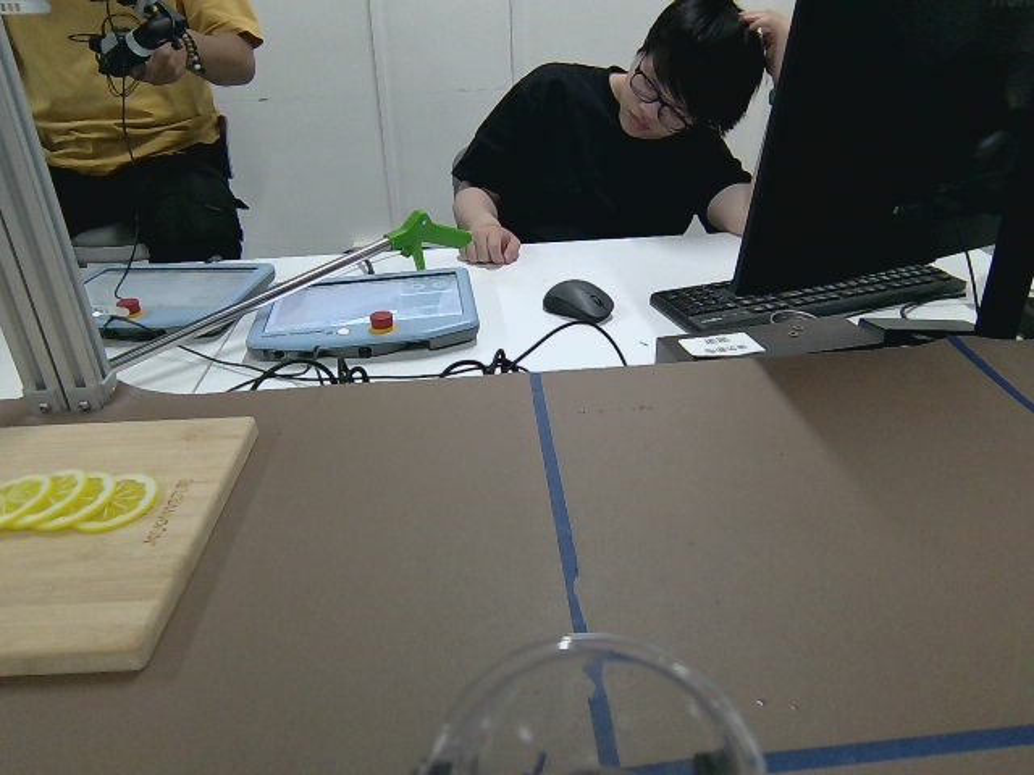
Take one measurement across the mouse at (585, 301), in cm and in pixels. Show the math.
True size: about 9.5 cm
Opposite edges: (549, 291), (613, 309)
Size in pixels = sqrt((613 - 549)^2 + (309 - 291)^2) = 66 px
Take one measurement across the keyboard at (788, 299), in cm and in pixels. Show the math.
True size: about 44.7 cm
Opposite edges: (662, 312), (963, 282)
Size in pixels = sqrt((963 - 662)^2 + (312 - 282)^2) = 302 px
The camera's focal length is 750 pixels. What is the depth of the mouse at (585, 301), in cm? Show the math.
Distance = focal length * true size / size in pixels = 750 * 9.5 / 66 = 108.0 cm
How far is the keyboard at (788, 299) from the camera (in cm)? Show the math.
Distance = focal length * true size / size in pixels = 750 * 44.7 / 302 = 111.0 cm
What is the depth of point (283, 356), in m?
0.945
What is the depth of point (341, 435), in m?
0.602
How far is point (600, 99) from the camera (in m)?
1.387
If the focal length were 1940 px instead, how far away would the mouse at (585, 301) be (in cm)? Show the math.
Distance = focal length * true size / size in pixels = 1940 * 9.5 / 66 = 279.2 cm
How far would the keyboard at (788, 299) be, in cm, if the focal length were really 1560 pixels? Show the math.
Distance = focal length * true size / size in pixels = 1560 * 44.7 / 302 = 230.9 cm
